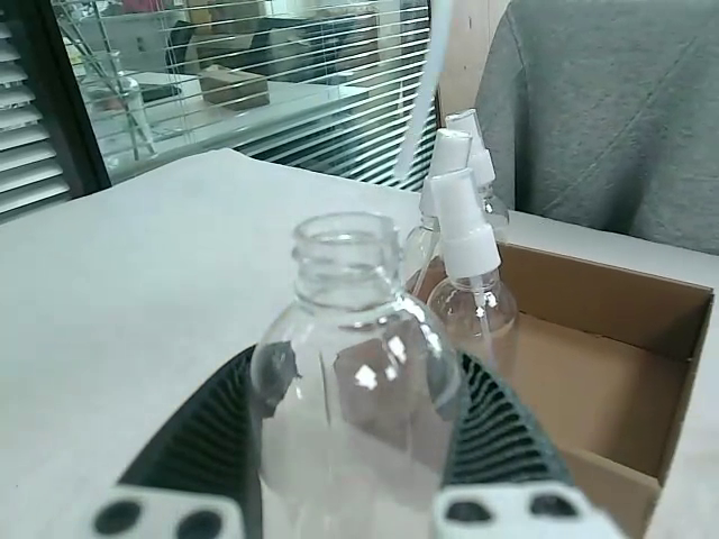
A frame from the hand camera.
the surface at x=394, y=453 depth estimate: 107 mm
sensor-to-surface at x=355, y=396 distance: 103 mm
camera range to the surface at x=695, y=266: 457 mm
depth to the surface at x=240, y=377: 113 mm
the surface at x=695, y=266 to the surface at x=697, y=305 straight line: 147 mm
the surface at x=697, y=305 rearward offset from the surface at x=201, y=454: 245 mm
